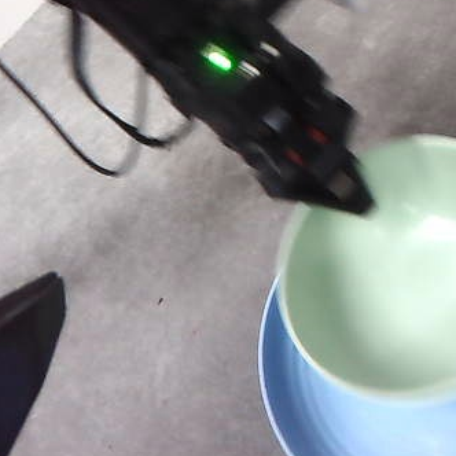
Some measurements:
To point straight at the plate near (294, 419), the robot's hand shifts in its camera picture down.
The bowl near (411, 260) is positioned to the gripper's right.
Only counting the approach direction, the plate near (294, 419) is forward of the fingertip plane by 16.1 cm.
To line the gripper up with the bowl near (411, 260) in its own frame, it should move 6.6 cm right and 11.3 cm down.
